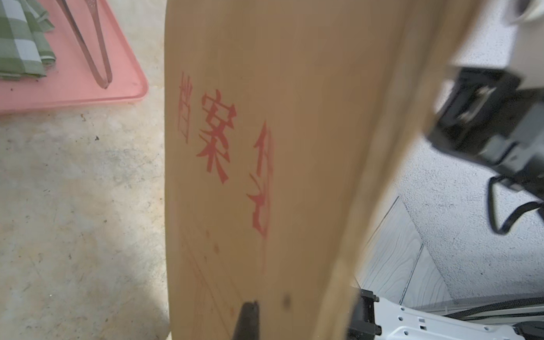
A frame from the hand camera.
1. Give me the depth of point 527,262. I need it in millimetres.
605 mm
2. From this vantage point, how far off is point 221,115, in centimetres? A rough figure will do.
12 cm
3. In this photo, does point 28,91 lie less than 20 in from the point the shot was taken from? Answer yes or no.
yes
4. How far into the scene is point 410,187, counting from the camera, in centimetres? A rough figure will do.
66 cm
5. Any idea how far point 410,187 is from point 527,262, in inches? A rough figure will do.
10 in
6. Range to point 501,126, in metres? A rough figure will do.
0.20 m
